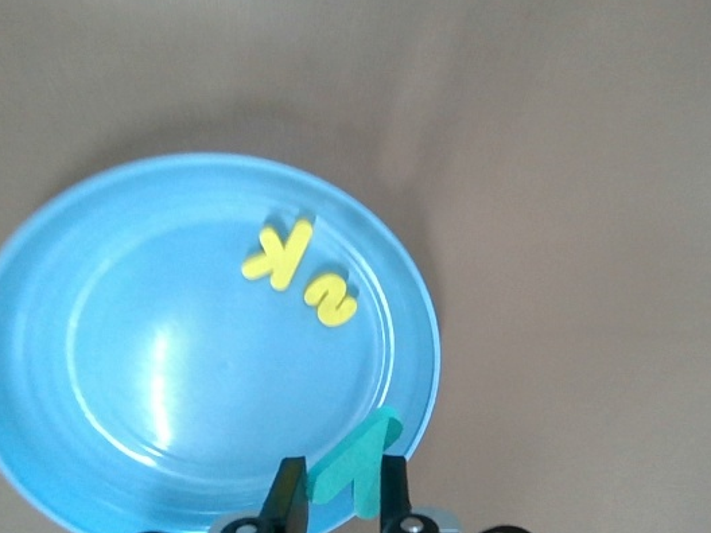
In this image, which is closer: pixel (8, 53) or pixel (168, 369)? Answer: Pixel (8, 53) is nearer.
If I'm looking through this camera, how far away is pixel (446, 376)? Answer: Pixel (446, 376) sits about 10.8 inches away.
Give an estimate of the distance between pixel (446, 376) and pixel (265, 404). Answer: Just about 3.7 inches.
Where along the depth axis is pixel (469, 396), counting from the camera? Answer: I'd say 11.0 inches.
Could you work out the distance between pixel (466, 144) and pixel (8, 53)? Answer: Straight line: 7.4 inches.
Distance of pixel (337, 417) from the lens? Answer: It's 10.4 inches away.
